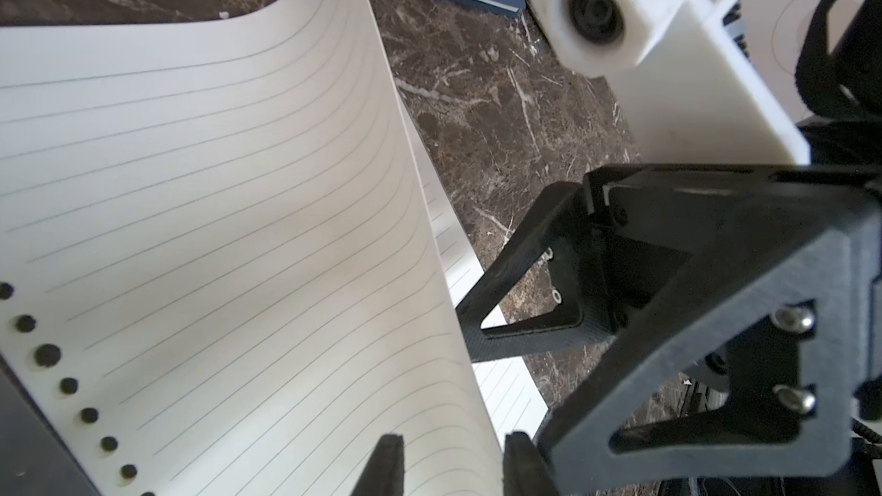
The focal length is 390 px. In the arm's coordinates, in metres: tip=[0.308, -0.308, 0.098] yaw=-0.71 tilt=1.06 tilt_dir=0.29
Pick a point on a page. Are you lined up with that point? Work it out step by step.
Page: pixel (164, 204)
Spot straight below the gripper: (301, 429)
Gap right in the picture ≈ -0.061 m
Gap up in the picture ≈ 0.072 m
Picture right, in the arm's axes = (cos(yaw), sin(yaw)) = (cos(-0.71), sin(-0.71)) = (0.758, -0.652)
Picture up, in the arm's axes = (-sin(yaw), cos(yaw)) = (0.652, 0.758)
Move = gap right * picture right + gap up * picture up = -0.061 * (0.758, -0.652) + 0.072 * (0.652, 0.758) = (0.001, 0.094) m
Target = tip + move = (0.308, -0.308) + (0.001, 0.094) = (0.309, -0.214) m
Distance to move = sqrt(0.001^2 + 0.094^2) = 0.094 m
Lined up (within 0.02 m)? 0.094 >= 0.02, so no
